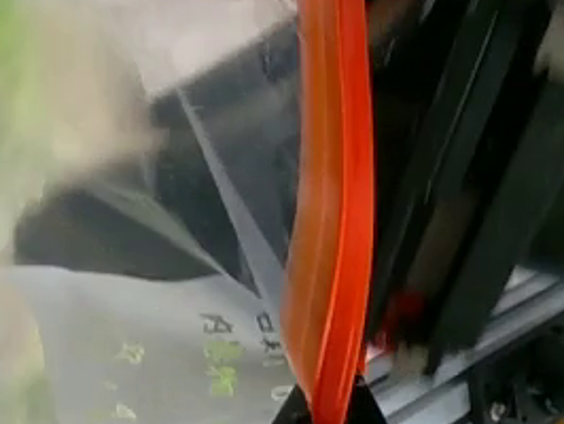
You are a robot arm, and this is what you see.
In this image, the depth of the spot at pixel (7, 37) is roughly 35 centimetres.
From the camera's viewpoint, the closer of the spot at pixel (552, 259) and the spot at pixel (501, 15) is the spot at pixel (501, 15).
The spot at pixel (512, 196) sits 16 centimetres from the camera.
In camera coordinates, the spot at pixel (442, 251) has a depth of 17 centimetres.
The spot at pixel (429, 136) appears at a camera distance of 16 centimetres.
